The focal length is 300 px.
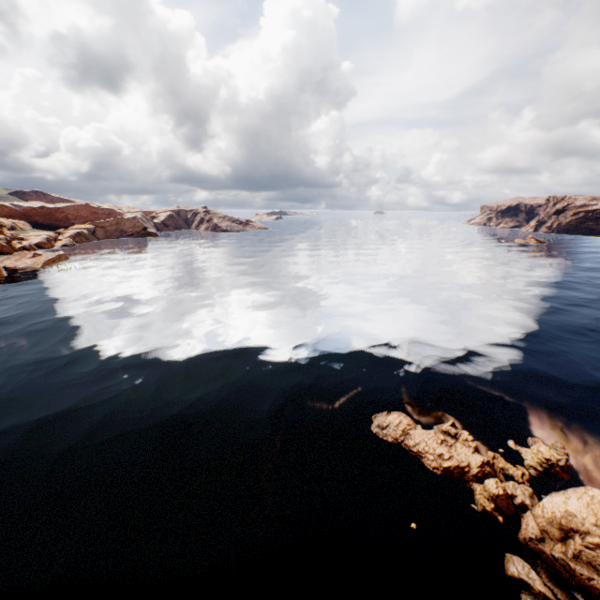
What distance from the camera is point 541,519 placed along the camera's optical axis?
11.4m

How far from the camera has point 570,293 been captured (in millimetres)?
42781

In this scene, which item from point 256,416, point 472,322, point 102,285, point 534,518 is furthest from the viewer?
point 102,285

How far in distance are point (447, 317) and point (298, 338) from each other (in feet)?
58.3

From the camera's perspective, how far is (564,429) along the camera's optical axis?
56.3 ft

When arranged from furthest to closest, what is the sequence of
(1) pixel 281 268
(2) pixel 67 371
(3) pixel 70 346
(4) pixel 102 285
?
1. (1) pixel 281 268
2. (4) pixel 102 285
3. (3) pixel 70 346
4. (2) pixel 67 371

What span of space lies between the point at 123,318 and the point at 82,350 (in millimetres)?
7566

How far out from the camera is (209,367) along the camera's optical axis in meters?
23.7

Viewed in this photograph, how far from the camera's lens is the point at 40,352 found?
26.0 metres

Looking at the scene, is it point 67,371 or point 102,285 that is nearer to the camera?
point 67,371

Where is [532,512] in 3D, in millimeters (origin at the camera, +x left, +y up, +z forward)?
(-9185, -8372, 11828)

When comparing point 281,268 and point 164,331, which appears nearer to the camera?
point 164,331

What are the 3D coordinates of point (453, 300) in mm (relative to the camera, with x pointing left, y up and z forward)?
(-20342, -62, 39812)

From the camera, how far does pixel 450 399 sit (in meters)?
19.8

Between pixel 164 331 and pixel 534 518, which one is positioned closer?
pixel 534 518

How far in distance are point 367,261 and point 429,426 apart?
5204 centimetres

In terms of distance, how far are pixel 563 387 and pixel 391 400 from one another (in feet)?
41.4

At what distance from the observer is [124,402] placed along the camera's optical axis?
63.7ft

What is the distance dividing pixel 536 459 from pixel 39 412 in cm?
2805

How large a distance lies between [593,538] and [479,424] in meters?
7.72

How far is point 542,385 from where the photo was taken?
837 inches

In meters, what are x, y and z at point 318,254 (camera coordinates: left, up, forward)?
(-4.57, 11.36, 74.94)

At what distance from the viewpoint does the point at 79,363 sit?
79.4 ft
